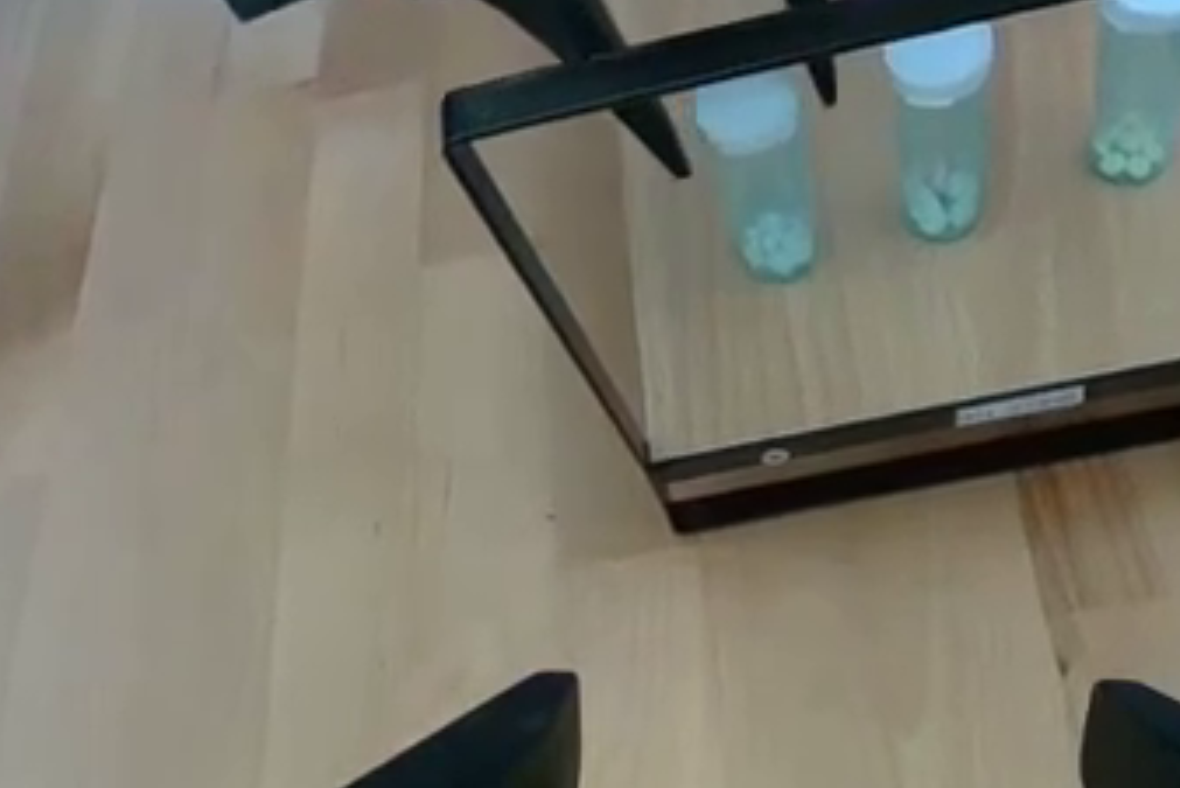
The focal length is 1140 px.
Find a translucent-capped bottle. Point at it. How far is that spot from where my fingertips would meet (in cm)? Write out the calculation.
Where the fingertips would meet: pixel (839, 738), depth ≈ 11.0 cm
Translucent-capped bottle: pixel (940, 61), depth ≈ 27.3 cm
Ahead = object depth - fingertip depth = 27.3 - 11.0 = 16.3 cm
Right of the fingertips ≈ 3.9 cm
Down from the fingertips ≈ -13.4 cm
Distance = √(ahead² + right² + down²) = √(16.3² + 3.9² + (-13.4)²) = 21.5 cm
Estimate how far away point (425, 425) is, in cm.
38.8
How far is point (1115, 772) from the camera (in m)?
0.10
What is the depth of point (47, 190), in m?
0.47
